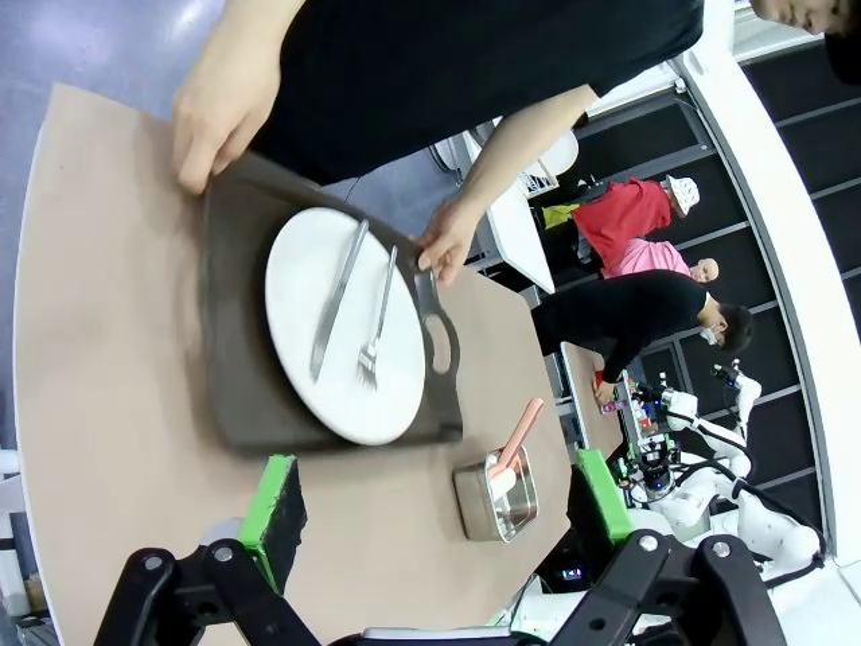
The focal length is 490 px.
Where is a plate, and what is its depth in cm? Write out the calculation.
Pixel: (312, 245)
Opposite edges: (304, 212), (385, 443)
Span in the image = √((385 − 304)² + (443 − 212)²) = 245 px
True span ≈ 26.1 cm
Depth = focal length × true span ÷ span in the image = 490 × 26.1 ÷ 245 = 52.2 cm
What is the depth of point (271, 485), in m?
0.121
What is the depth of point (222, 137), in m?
0.348
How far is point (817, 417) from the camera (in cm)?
289.2
